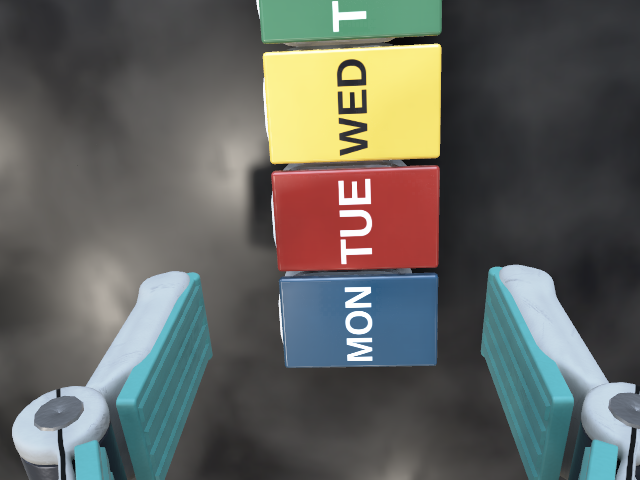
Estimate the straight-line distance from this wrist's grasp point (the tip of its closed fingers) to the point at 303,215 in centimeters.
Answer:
3.8

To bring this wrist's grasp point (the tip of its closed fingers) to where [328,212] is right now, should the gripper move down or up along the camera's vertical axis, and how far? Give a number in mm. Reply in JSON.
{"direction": "up", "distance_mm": 29}

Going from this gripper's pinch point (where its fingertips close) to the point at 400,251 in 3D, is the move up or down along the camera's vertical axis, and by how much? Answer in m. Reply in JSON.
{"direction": "up", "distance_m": 0.019}

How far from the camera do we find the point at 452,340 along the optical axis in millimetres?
194

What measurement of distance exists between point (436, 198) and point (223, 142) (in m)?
0.067

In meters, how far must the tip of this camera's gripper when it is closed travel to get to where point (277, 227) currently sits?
0.039

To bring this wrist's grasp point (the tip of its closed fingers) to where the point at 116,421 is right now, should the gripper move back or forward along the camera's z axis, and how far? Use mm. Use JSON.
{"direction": "back", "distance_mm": 26}

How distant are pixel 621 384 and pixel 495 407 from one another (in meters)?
0.109

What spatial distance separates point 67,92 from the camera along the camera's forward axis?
0.176 m

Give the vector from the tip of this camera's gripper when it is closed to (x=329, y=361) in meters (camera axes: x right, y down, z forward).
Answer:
(-0.003, 0.013, 0.036)

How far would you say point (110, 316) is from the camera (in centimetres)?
19.8

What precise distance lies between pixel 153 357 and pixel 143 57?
99 mm

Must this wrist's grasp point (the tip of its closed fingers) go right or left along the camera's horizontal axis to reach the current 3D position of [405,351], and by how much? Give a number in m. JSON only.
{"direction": "right", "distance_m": 0.019}

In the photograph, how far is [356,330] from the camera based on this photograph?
16.7 cm

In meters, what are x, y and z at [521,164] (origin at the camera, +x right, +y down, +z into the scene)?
(0.060, -0.023, 0.176)

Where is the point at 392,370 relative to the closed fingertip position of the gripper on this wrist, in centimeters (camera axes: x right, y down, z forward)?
(1.9, 2.2, 6.4)

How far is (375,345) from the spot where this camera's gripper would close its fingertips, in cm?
3.6

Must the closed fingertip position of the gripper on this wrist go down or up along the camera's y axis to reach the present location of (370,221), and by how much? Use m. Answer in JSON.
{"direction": "up", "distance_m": 0.027}

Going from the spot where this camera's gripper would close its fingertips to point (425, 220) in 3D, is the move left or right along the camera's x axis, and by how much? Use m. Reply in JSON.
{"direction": "right", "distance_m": 0.023}

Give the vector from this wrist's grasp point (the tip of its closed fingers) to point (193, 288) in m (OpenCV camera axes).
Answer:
(-0.034, -0.011, 0.001)
